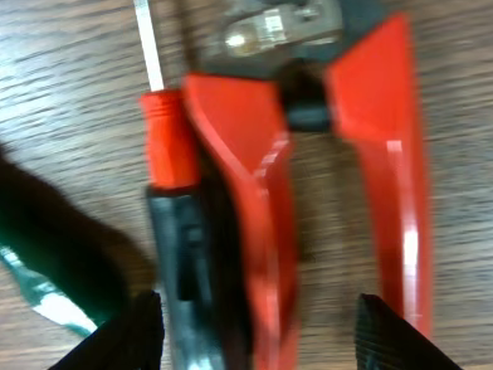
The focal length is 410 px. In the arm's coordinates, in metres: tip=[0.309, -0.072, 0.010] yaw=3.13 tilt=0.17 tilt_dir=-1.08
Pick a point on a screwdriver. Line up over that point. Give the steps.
Screwdriver: at (64, 272)
Where the gripper would land: (258, 303)
Error right in the image ≈ -0.052 m
Error up in the image ≈ 0.000 m
Image right, in the arm's axes = (cos(yaw), sin(yaw)) = (cos(3.13), sin(3.13)) = (-1.000, 0.012)
Image up, in the arm's axes = (-sin(yaw), cos(yaw)) = (-0.012, -1.000)
Move = error right * image right + error up * image up = -0.052 * (-1.000, 0.012) + 0.000 * (-0.012, -1.000) = (0.052, -0.001) m
New position = tip + move = (0.309, -0.072) + (0.052, -0.001) = (0.361, -0.073) m
Length of the move = sqrt(0.052^2 + (-0.001)^2) = 0.052 m
Lined up before the move (within 0.02 m)? 0.052 >= 0.02, so no
